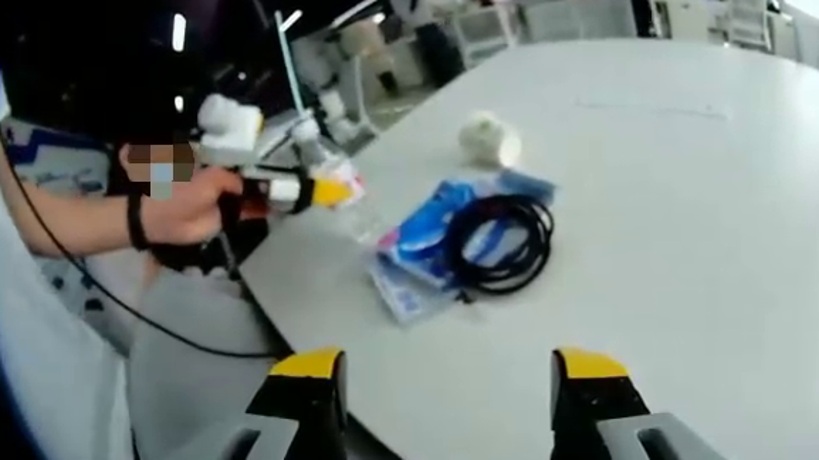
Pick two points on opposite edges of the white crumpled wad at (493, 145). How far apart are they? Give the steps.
True size: about 8.8 cm
Edge pixels: (464, 125), (516, 161)
Apparent size = sqrt((516 - 464)^2 + (161 - 125)^2) = 63 px
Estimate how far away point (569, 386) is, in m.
0.079
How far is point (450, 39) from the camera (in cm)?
300.8
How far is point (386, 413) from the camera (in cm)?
20.3
